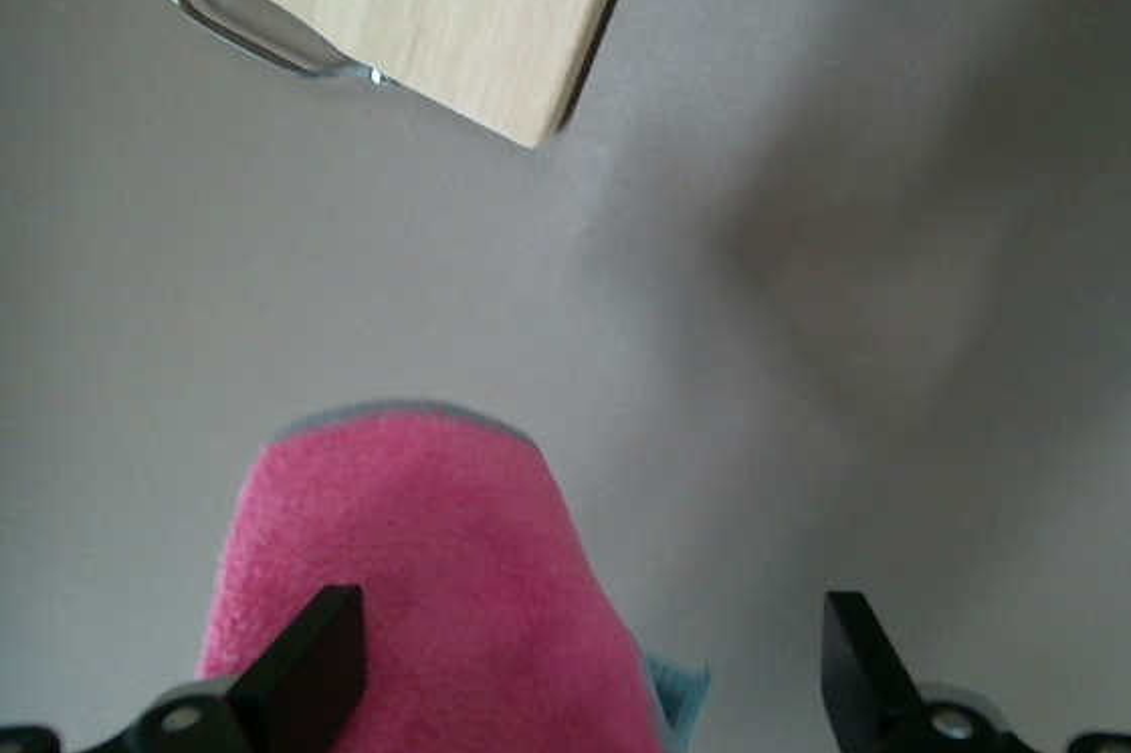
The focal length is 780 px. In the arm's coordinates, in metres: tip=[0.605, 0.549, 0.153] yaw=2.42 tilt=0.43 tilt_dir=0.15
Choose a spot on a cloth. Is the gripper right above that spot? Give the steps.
Cloth: at (513, 691)
Where the gripper would land: (600, 606)
Offset right in the image ~ -0.011 m
Offset up in the image ~ -0.003 m
Image right, in the arm's axes = (cos(yaw), sin(yaw)) = (cos(2.42), sin(2.42)) = (-0.751, 0.661)
Image up, in the arm's axes = (-sin(yaw), cos(yaw)) = (-0.661, -0.751)
Move = offset right * image right + offset up * image up = -0.011 * (-0.751, 0.661) + (-0.003) * (-0.661, -0.751) = (0.010, -0.005) m
New position = tip + move = (0.605, 0.549) + (0.010, -0.005) = (0.615, 0.544) m
Distance to move = sqrt(0.010**2 + (-0.005)**2) = 0.011 m
Lined up (within 0.02 m)? 0.011 < 0.02, so yes
